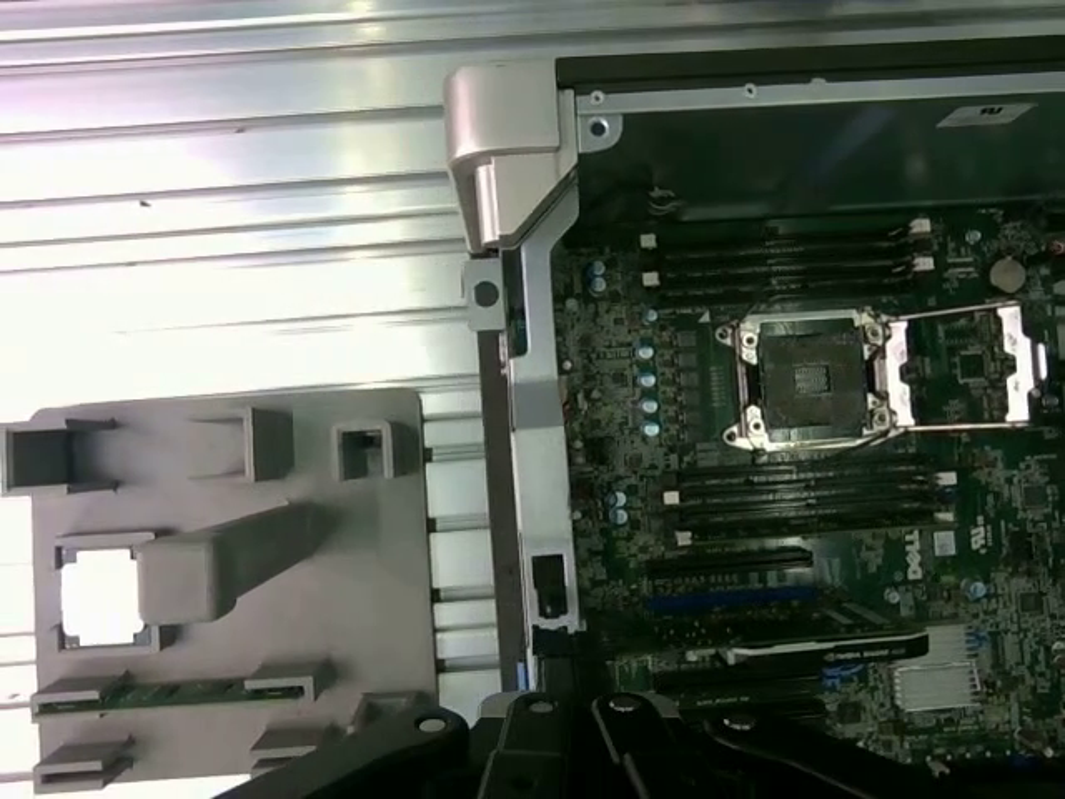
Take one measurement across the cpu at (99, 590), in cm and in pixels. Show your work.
Actual size ≈ 5.0 cm
Edges: (95, 550), (105, 645)
Apparent size = √((105 - 95)² + (645 - 550)²) = 96 px
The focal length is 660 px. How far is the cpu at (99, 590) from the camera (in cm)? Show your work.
Distance from the camera = focal length × actual size / apparent size = 660 × 5.0 / 96 = 34.4 cm
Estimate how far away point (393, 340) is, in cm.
37.6
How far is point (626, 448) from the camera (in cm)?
35.9
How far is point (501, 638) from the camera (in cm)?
35.9
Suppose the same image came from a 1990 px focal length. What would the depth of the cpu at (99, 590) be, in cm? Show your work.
Distance from the camera = focal length × actual size / apparent size = 1990 × 5.0 / 96 = 103.6 cm
